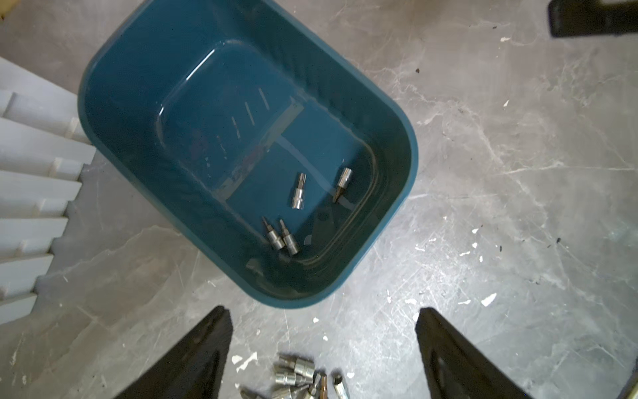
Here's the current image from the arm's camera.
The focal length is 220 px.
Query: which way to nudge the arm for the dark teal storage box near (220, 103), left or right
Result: left
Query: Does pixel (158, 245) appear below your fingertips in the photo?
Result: no
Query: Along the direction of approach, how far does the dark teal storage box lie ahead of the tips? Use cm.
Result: 18.3 cm
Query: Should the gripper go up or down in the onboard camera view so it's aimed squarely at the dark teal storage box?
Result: up
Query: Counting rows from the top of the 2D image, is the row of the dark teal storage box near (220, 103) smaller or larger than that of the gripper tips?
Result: smaller
